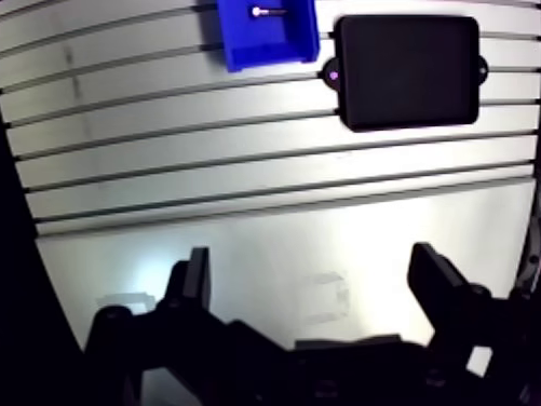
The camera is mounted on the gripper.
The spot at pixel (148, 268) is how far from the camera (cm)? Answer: Maybe 58.2 cm.
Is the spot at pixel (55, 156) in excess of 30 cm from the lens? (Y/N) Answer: Y
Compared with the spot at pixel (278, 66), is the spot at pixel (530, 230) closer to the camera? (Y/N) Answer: N
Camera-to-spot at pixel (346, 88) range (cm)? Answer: I'd estimate 49.5 cm.
